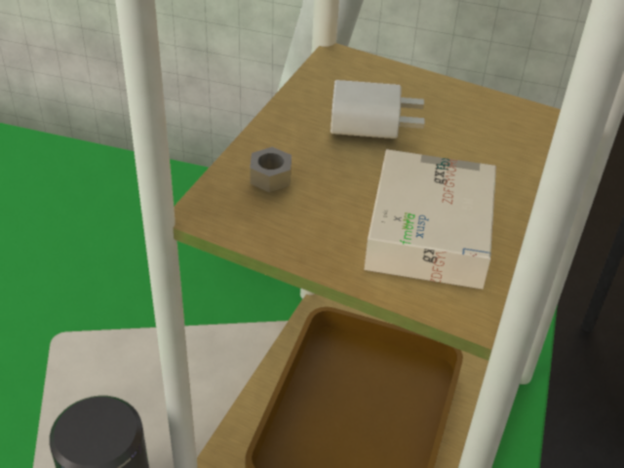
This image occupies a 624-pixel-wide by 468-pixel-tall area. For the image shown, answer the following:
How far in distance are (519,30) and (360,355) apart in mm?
417

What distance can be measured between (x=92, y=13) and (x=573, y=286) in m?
1.410

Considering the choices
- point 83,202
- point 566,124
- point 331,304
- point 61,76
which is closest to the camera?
point 566,124

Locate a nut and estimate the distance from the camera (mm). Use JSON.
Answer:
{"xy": [270, 169], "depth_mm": 586}

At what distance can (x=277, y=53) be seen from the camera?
1.102 meters

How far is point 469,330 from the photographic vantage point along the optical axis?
49.5 centimetres

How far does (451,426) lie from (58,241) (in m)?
0.454

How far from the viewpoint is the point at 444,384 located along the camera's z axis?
818mm

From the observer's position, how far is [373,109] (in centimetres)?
59.7

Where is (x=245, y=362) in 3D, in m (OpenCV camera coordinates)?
(-0.063, 0.120, 0.843)

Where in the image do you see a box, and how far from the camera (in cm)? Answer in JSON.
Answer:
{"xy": [433, 219], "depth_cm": 51.9}

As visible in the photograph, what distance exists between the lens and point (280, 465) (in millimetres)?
751

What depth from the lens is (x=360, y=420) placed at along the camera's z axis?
786 mm

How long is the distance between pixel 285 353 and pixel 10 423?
0.251 metres

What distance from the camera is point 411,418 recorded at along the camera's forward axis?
79.0 cm

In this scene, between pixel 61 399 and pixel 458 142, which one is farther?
pixel 61 399

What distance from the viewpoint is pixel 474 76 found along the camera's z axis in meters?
1.049

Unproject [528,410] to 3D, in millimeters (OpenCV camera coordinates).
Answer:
(198, 162, 819)

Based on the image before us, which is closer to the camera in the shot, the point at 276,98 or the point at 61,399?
the point at 276,98
